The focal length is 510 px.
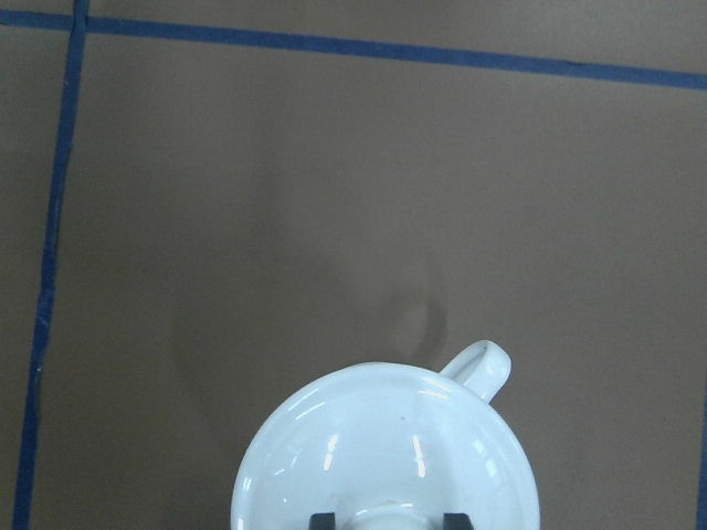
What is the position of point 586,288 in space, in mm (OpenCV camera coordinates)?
(137, 12, 303)

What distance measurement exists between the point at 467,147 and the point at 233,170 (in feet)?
0.461

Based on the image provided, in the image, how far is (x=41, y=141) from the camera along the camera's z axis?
1.008 feet

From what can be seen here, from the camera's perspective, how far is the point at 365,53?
310 millimetres

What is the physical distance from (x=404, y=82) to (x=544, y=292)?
0.150 meters

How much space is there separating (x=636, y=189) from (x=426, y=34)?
0.513 ft

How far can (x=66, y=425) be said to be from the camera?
29.8 centimetres

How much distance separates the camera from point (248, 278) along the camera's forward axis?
0.993 feet

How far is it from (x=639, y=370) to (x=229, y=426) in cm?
24.1

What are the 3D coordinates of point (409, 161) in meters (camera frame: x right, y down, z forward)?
(0.033, -0.064, 0.307)

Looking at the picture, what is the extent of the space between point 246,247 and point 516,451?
18.4cm

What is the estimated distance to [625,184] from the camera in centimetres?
30.6

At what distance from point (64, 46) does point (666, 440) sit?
1.405 ft

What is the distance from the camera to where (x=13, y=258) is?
0.995ft

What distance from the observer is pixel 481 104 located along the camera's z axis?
1.013 ft

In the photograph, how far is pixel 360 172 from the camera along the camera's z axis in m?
0.307

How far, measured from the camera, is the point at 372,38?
311 mm

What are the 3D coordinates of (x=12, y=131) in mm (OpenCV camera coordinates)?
(-205, -82, 308)
